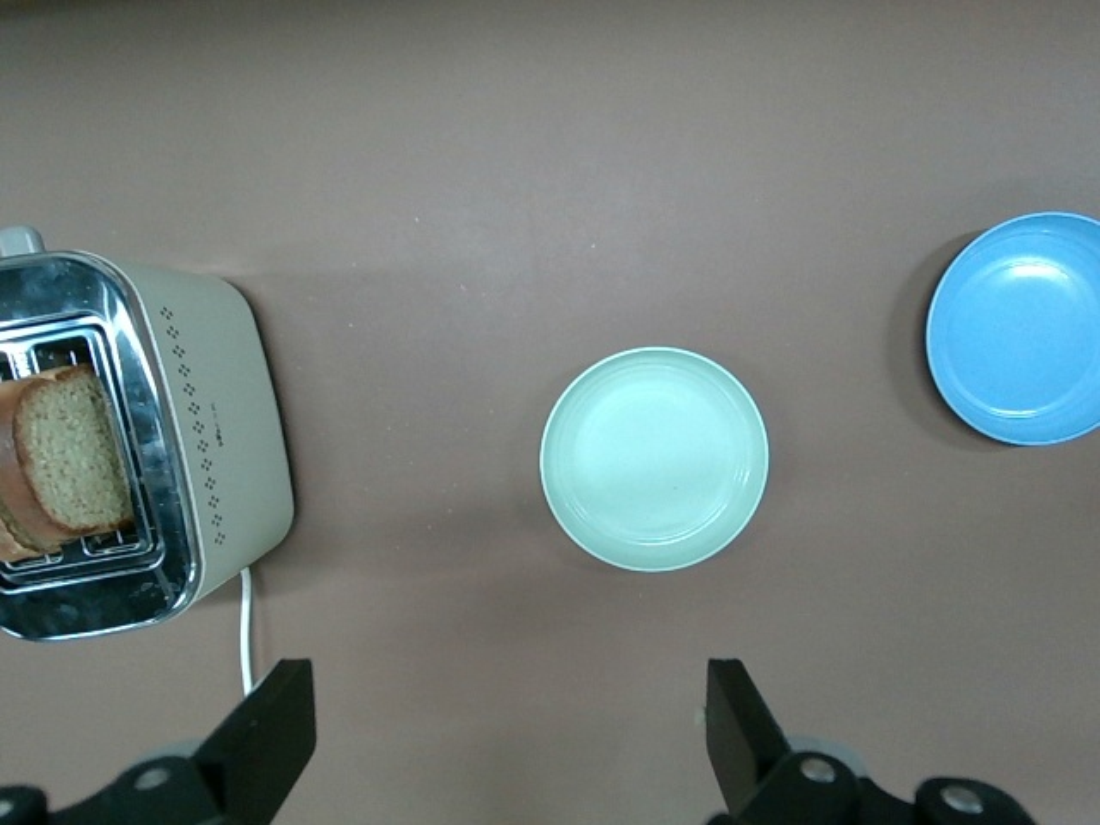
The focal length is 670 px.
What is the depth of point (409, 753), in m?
0.64
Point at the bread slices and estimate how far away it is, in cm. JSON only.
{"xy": [71, 464], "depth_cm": 40.8}
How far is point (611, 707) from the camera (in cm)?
63.3
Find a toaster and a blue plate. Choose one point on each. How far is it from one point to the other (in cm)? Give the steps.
Toaster: at (189, 439), depth ≈ 44.4 cm
Blue plate: at (1018, 329), depth ≈ 57.9 cm
Offset in the image plane ≈ 65.8 cm
Depth offset = 57.9 − 44.4 = 13.5 cm
Distance = √(offset in the image plane² + depth offset²) = √(65.8² + 13.5²) = 67.2 cm
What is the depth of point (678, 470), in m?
0.60
